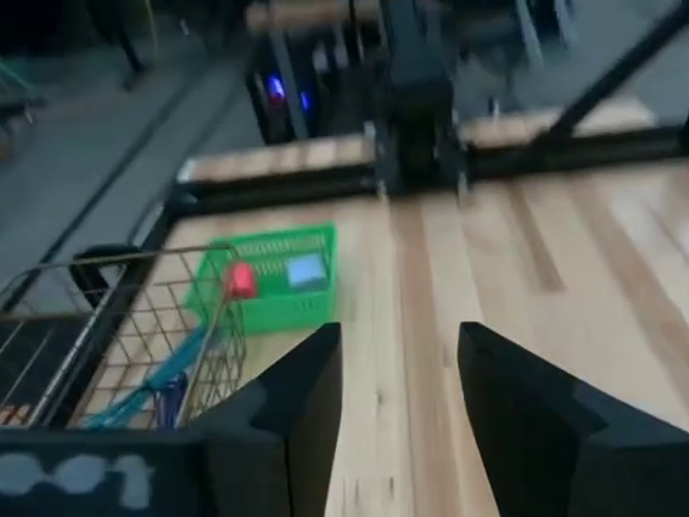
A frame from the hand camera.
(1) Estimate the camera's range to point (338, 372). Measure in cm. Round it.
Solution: Approximately 9 cm.
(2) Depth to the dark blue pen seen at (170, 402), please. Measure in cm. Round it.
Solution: Approximately 41 cm.
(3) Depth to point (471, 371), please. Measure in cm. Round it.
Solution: Approximately 9 cm.
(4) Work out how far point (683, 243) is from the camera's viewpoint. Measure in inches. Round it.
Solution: Approximately 19 in.
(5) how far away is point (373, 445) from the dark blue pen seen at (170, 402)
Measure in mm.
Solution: Approximately 184 mm.
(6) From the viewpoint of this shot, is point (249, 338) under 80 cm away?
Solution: Yes.
